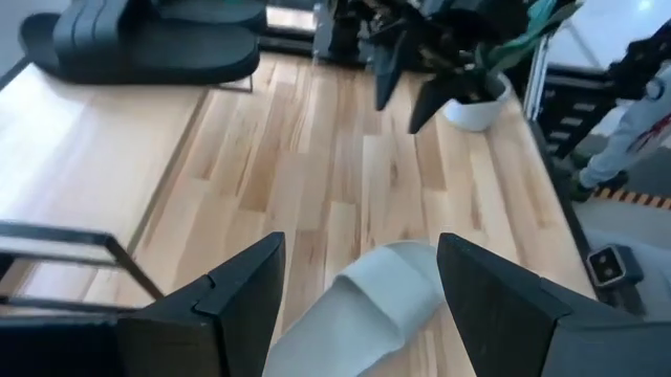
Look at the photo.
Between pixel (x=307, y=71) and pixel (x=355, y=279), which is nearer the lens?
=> Pixel (x=355, y=279) and pixel (x=307, y=71) differ in depth, and the closer of them is pixel (x=355, y=279).
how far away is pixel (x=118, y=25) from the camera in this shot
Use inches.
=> The distance from the camera to pixel (x=118, y=25) is 13.5 inches.
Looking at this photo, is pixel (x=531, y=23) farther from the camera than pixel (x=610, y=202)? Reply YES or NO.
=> NO
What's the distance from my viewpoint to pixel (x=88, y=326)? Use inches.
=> Measured from the camera, pixel (x=88, y=326) is 1.3 inches away.
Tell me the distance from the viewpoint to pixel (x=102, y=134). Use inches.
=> Pixel (x=102, y=134) is at a depth of 12.9 inches.
